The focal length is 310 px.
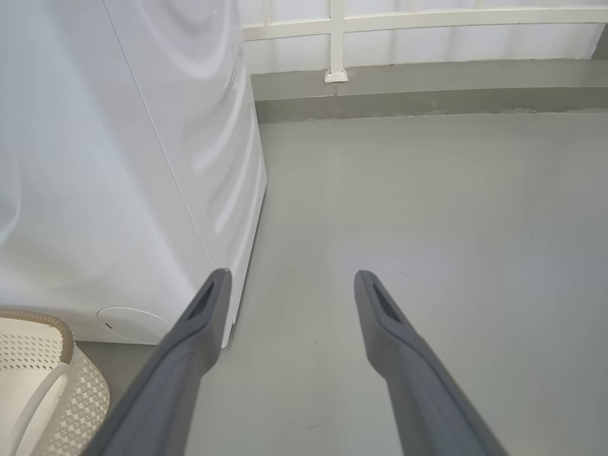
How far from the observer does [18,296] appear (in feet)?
1.123

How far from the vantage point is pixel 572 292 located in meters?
0.463

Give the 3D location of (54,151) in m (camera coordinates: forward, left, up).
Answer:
(0.204, 0.177, 0.054)

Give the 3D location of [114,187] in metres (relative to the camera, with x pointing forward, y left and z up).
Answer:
(0.224, 0.144, 0.031)

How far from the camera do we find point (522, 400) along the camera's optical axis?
0.365 metres

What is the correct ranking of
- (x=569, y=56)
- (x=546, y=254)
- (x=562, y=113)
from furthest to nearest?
(x=569, y=56) → (x=562, y=113) → (x=546, y=254)

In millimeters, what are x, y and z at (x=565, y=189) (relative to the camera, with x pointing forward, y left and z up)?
(630, -519, 76)

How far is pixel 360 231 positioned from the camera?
0.588 meters

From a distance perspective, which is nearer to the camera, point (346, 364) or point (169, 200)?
point (169, 200)

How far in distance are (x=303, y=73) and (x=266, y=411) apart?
3.133ft

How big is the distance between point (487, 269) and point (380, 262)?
16.4 cm

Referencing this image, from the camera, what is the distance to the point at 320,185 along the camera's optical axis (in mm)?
699

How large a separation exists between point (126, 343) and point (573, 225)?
29.83 inches

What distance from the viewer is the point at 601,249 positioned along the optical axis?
516 millimetres

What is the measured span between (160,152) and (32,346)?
1.157ft

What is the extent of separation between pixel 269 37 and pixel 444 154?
0.562 m

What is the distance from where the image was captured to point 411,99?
87.4 centimetres

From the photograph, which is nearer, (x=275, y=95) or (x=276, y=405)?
(x=276, y=405)

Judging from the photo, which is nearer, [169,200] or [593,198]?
[169,200]

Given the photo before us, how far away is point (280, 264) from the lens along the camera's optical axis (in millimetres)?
542

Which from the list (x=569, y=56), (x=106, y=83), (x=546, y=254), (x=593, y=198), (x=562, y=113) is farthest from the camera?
(x=569, y=56)

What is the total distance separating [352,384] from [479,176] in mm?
529

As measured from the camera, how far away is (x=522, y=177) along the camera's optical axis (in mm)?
672
